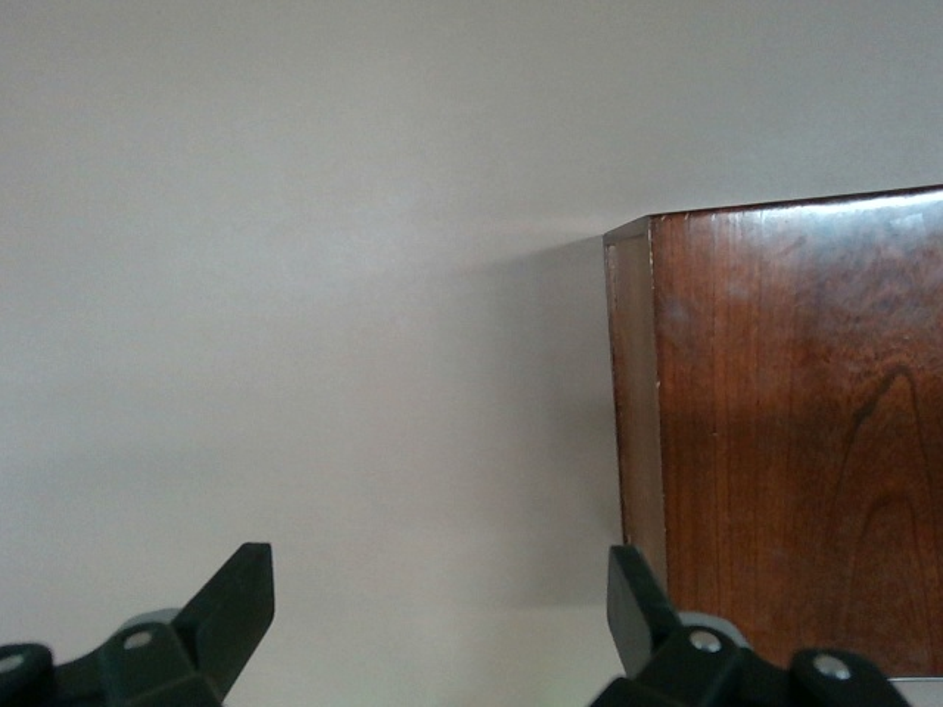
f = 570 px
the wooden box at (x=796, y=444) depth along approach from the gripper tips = 8.7 inches.
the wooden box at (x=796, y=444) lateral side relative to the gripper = Right.
